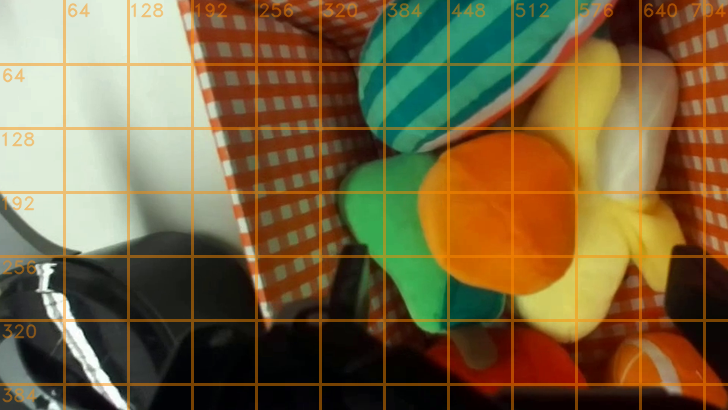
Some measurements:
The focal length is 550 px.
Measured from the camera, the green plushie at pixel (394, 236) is 0.216 m away.
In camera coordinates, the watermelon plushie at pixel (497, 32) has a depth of 0.147 m.
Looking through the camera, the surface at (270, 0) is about 0.210 m away.
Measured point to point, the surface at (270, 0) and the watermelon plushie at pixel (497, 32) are 0.100 m apart.
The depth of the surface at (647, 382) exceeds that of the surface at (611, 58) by 0.044 m.
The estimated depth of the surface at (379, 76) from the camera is 0.179 m.
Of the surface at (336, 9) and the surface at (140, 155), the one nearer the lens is the surface at (336, 9).
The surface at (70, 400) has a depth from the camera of 0.255 m.
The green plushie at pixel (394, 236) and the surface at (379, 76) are 0.066 m apart.
